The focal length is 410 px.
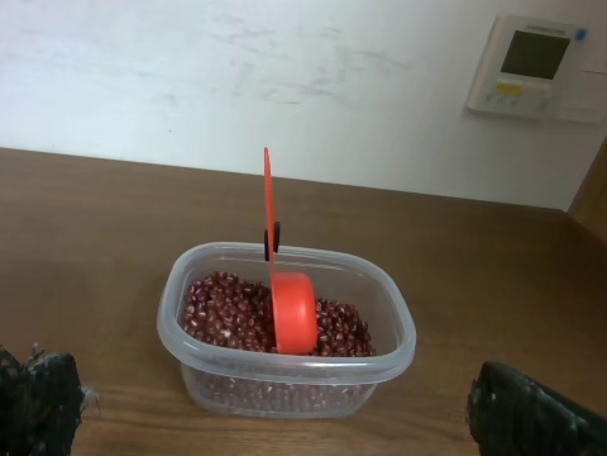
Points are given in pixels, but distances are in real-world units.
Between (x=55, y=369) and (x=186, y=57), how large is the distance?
1.728 ft

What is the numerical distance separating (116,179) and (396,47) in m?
0.413

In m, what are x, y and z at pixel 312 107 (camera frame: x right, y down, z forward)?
(0.013, -0.172, 0.585)

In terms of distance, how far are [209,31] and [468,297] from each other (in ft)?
1.456

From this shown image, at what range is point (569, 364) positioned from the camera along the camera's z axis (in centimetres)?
37.2

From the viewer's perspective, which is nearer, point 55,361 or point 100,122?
point 55,361

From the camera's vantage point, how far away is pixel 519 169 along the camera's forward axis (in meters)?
0.677

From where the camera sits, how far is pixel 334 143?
61.7cm

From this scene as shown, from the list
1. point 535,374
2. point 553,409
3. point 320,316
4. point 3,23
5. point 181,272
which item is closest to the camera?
point 553,409

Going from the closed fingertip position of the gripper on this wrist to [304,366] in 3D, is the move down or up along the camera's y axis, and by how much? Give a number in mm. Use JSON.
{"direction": "down", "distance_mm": 40}

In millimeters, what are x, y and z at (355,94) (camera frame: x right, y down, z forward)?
(73, -189, 584)

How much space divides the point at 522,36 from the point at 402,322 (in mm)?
500

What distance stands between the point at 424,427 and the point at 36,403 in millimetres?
273

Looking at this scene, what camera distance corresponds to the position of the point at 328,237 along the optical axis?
1.619 feet

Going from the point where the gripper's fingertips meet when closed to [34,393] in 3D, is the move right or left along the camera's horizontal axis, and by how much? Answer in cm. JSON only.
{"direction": "left", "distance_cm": 4.5}

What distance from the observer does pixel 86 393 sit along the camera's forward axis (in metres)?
0.263

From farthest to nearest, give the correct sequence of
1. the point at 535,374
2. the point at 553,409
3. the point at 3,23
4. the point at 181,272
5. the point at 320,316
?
the point at 3,23
the point at 535,374
the point at 320,316
the point at 181,272
the point at 553,409

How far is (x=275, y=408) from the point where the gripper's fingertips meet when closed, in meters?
0.183

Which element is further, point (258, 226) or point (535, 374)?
point (258, 226)

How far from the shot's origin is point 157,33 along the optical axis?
1.679 feet

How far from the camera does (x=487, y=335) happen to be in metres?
0.387

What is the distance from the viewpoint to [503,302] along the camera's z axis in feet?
1.437

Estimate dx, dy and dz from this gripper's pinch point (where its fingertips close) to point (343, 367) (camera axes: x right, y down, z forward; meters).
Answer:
(0.027, 0.042, 0.132)

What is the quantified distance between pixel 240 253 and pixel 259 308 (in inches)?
1.73

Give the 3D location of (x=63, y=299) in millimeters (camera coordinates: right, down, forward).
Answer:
(-198, 59, 326)

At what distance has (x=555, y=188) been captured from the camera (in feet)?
2.307

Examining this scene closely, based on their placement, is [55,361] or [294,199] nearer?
[55,361]
